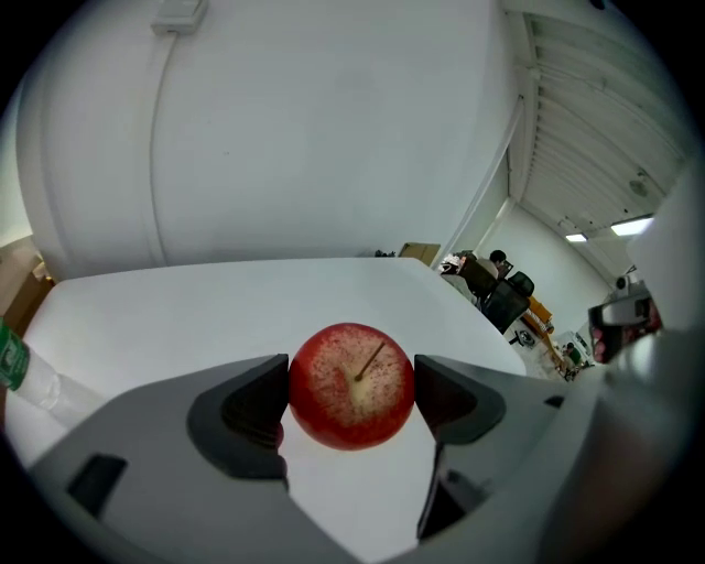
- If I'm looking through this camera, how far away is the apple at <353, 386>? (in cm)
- 9.1 cm
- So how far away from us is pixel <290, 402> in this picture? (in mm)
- 96 mm
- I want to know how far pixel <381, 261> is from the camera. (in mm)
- 569 mm
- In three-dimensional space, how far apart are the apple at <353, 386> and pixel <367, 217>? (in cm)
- 63.0 cm
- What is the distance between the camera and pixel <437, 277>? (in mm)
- 627 mm
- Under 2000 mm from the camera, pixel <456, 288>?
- Yes
